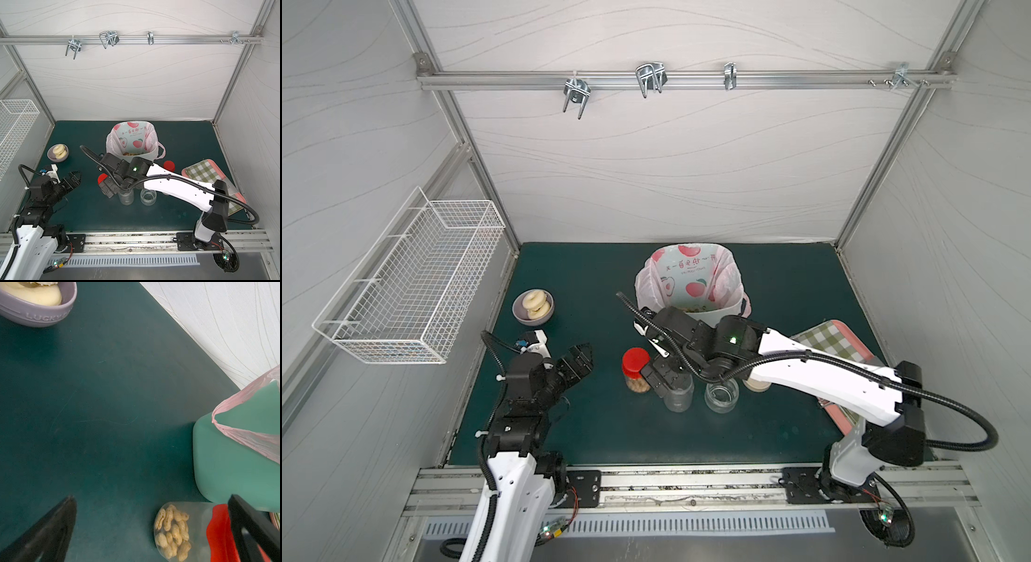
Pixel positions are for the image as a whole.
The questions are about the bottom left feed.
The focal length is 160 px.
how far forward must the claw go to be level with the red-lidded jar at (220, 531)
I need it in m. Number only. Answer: 0.029
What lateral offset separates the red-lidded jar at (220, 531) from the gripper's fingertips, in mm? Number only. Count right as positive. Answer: 68
